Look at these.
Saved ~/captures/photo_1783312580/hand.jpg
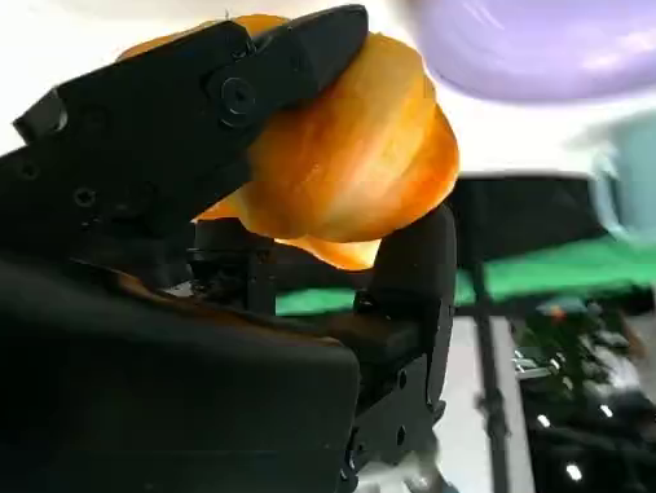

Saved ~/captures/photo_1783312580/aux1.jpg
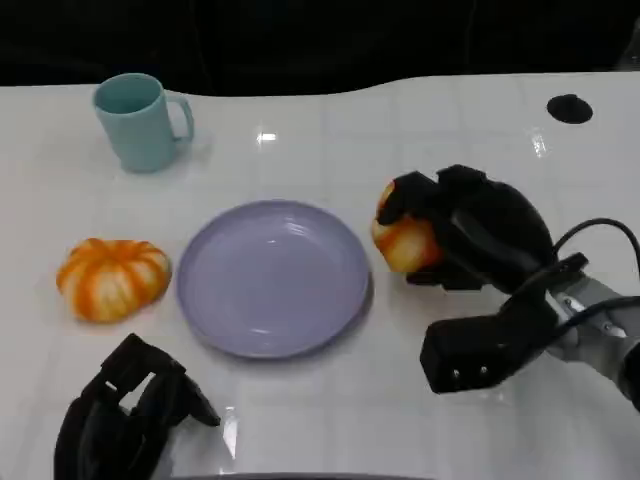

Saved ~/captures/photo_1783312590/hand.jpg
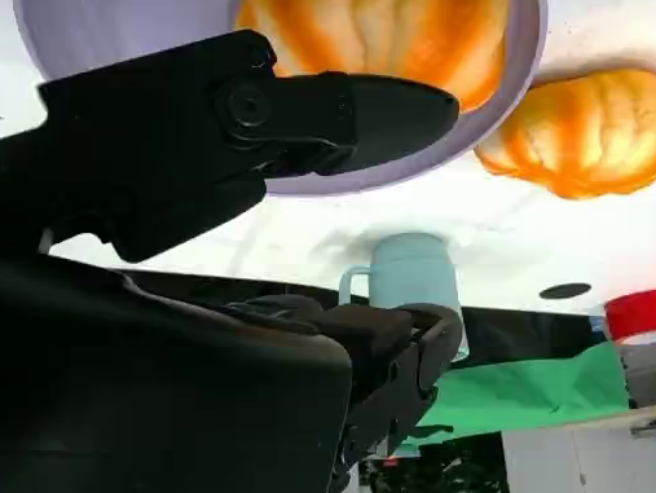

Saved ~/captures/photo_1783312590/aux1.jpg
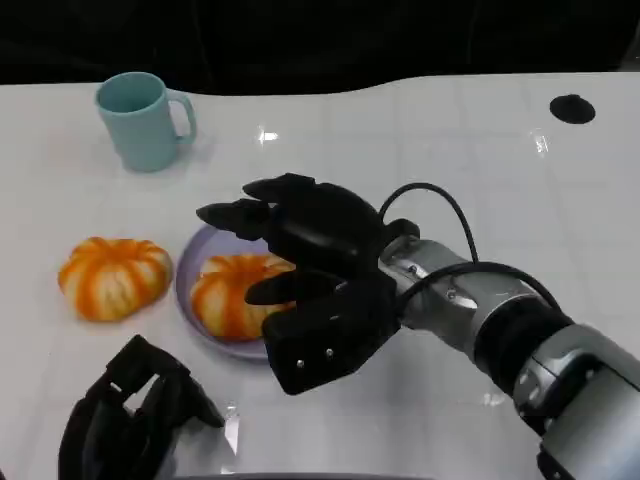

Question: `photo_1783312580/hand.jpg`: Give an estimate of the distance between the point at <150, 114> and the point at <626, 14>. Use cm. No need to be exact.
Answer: ~25cm

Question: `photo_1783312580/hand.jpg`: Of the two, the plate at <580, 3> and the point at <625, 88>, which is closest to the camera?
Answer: The plate at <580, 3> is the nearer one.

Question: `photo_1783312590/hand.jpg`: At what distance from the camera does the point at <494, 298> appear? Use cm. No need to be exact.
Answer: Its depth is about 59cm.

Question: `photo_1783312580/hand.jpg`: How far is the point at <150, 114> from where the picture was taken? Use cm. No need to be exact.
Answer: 7cm, roughly.

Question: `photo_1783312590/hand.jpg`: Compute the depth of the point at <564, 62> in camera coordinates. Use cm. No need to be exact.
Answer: 24cm.

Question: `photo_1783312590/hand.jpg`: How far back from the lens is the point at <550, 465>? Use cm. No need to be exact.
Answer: About 233cm from the camera.

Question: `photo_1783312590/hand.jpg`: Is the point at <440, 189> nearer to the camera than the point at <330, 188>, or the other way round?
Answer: the point at <330, 188>

